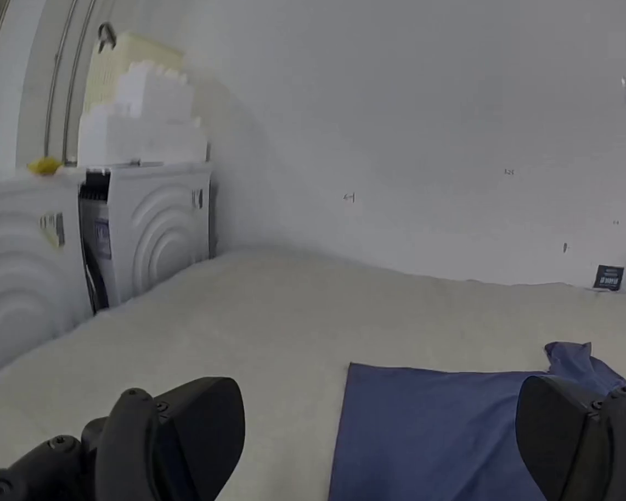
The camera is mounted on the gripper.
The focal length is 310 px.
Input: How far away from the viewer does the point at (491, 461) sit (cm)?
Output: about 33.2 cm
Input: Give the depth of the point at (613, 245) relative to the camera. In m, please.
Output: about 0.969 m
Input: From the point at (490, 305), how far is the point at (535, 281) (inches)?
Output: about 18.2 in
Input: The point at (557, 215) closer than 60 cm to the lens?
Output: no
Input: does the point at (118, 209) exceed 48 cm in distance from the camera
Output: yes
